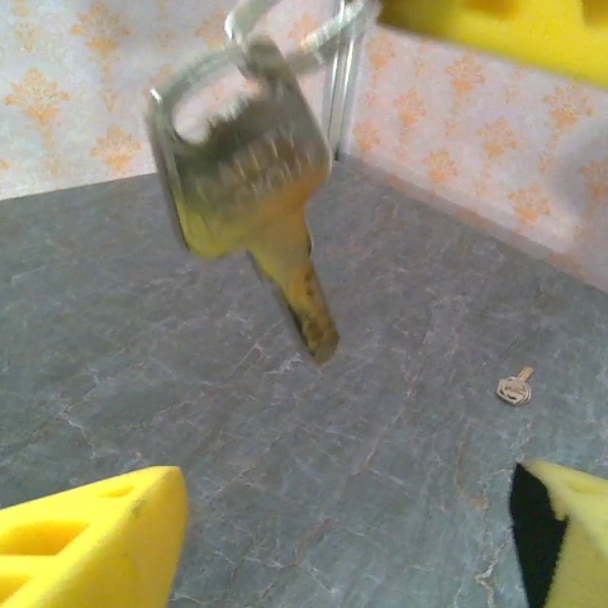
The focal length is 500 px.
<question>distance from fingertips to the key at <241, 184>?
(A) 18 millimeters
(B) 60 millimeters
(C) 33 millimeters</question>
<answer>B</answer>
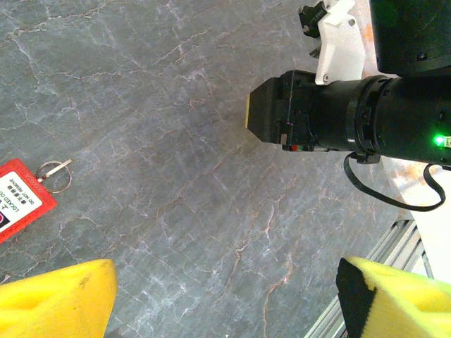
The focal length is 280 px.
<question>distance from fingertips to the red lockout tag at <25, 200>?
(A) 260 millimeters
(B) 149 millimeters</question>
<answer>B</answer>
